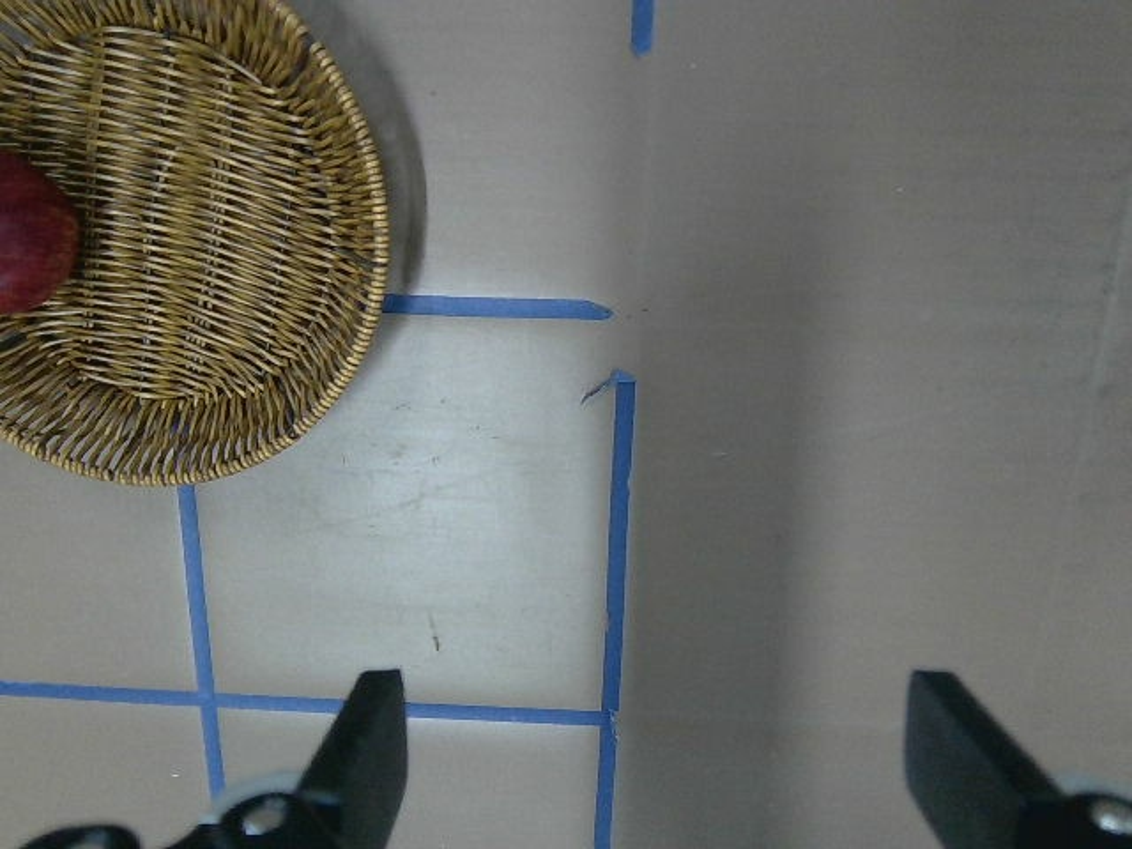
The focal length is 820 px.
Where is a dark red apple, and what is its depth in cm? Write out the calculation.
Pixel: (38, 213)
Endpoints: (39, 170), (39, 305)
Size in pixels = 305 - 170 = 135 px
True size ≈ 6.1 cm
Depth = focal length · true size / size in pixels = 820 · 6.1 / 135 = 37.1 cm
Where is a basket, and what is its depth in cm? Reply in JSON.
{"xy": [202, 133], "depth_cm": 39.1}
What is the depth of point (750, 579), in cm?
44.9
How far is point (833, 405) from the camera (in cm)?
42.4
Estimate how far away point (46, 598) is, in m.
0.467
